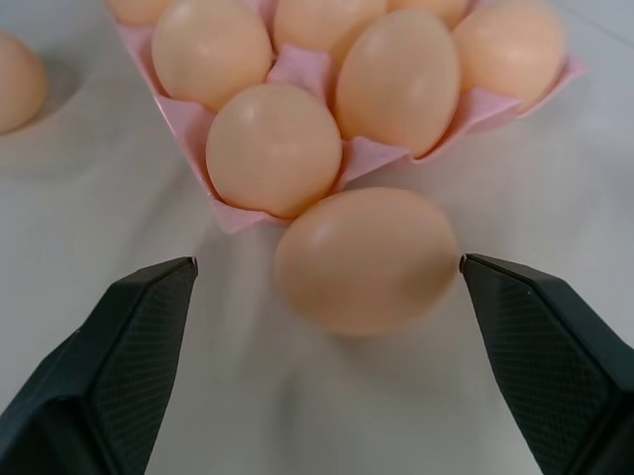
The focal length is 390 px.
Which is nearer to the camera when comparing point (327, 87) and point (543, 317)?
point (543, 317)

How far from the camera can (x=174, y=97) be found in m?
0.130

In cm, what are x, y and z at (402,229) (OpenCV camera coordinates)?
(2.2, -0.2, 9.5)

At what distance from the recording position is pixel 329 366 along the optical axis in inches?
4.30

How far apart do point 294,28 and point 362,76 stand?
38 millimetres

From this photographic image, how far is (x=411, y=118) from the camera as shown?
112 mm

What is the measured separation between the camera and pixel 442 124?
0.380 ft

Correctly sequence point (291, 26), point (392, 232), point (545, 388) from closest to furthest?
point (545, 388) < point (392, 232) < point (291, 26)

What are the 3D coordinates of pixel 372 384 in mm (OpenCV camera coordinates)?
(17, 40, 105)

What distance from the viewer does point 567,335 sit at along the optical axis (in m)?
0.062

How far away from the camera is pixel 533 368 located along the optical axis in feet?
0.230

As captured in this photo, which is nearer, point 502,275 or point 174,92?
point 502,275

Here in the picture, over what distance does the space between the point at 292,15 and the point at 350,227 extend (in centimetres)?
8.6

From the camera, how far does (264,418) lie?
0.336ft

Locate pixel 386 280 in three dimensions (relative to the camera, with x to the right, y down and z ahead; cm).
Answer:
(1.8, 1.0, 9.3)

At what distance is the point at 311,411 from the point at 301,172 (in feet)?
0.207

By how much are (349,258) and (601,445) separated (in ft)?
0.182

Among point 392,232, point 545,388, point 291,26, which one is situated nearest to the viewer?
point 545,388

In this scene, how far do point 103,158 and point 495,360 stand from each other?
6.03 inches

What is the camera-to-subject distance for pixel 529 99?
0.127m

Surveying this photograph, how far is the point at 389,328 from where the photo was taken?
0.324 ft

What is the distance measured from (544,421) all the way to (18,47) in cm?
21.0

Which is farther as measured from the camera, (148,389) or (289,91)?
(289,91)
